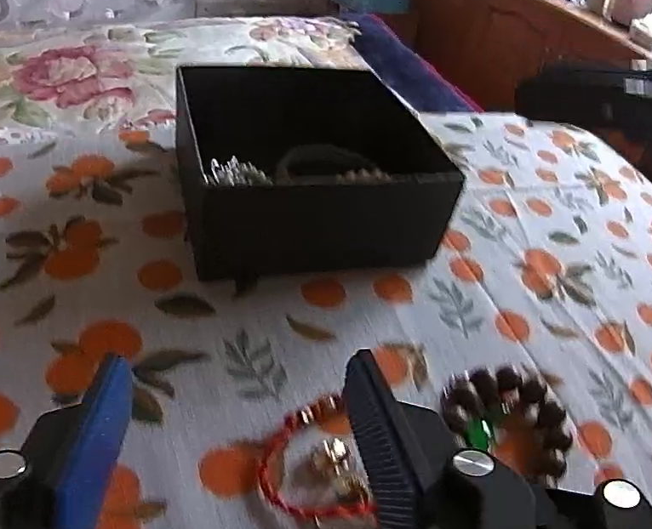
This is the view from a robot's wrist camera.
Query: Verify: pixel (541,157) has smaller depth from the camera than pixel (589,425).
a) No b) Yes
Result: a
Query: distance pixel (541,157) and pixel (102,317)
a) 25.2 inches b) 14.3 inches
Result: b
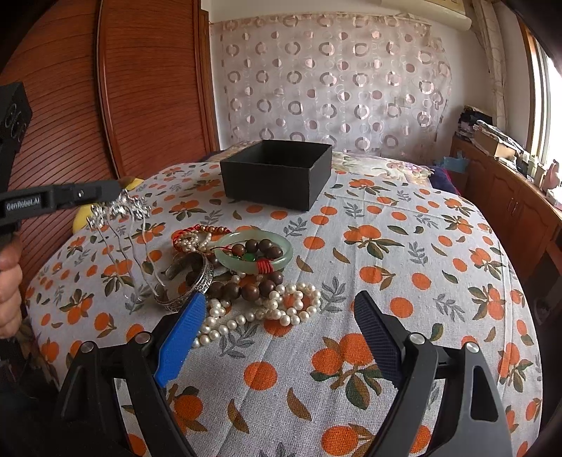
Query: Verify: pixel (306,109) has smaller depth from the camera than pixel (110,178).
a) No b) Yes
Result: a
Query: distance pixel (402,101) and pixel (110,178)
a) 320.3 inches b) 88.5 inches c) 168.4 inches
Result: b
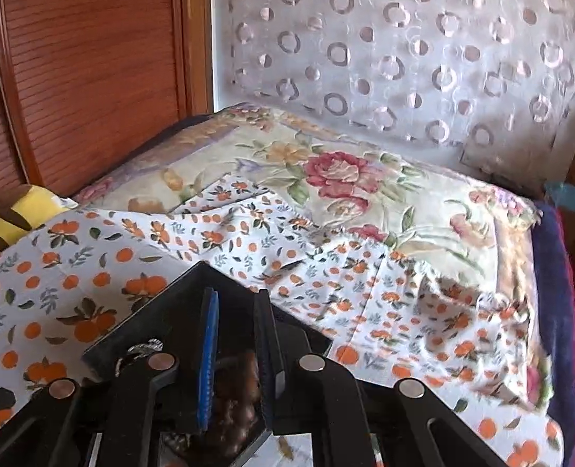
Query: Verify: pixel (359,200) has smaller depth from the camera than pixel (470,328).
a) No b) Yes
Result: a
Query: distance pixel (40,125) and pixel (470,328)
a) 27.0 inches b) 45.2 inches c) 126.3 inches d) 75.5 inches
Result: b
